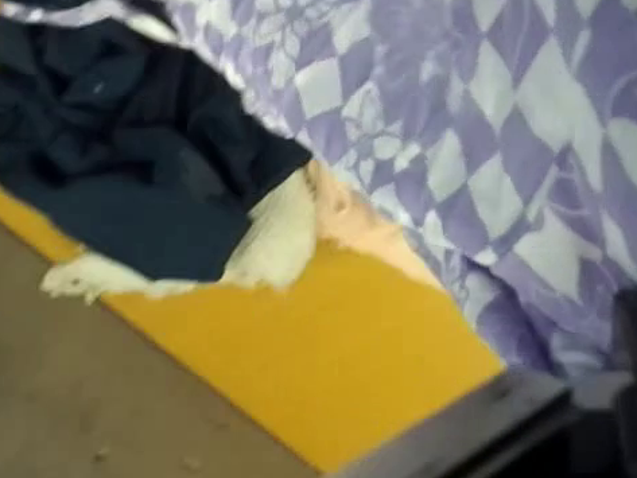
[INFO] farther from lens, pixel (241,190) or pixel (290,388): pixel (290,388)
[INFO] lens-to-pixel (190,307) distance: 77.2 cm
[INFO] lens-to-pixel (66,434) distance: 72.7 cm
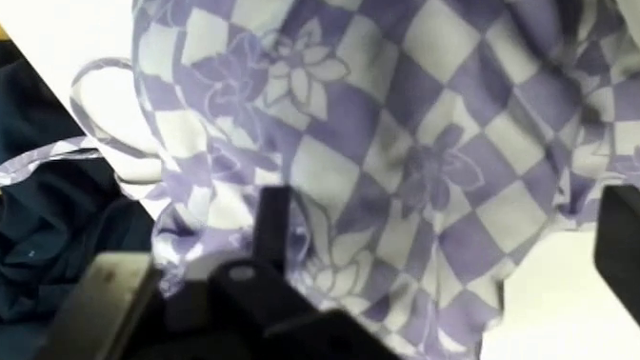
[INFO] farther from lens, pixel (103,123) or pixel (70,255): pixel (70,255)
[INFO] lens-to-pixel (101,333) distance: 10.0 cm
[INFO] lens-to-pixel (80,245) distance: 48.0 cm
